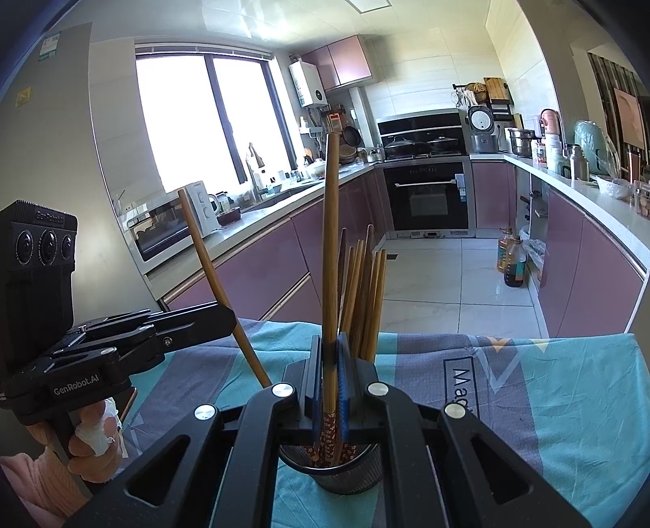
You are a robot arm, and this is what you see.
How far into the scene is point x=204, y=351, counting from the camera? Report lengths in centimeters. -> Its depth is about 39.5 cm.
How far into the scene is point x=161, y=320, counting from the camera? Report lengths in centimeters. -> Its depth is about 11.1 cm.
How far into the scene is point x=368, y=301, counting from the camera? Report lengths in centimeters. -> Its depth is about 17.8 cm.
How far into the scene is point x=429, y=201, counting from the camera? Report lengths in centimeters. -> Its depth is about 200.2 cm.
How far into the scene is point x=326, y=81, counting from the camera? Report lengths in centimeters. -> Its depth is about 195.9 cm.
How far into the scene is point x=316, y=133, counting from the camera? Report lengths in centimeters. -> Its depth is about 210.9 cm.
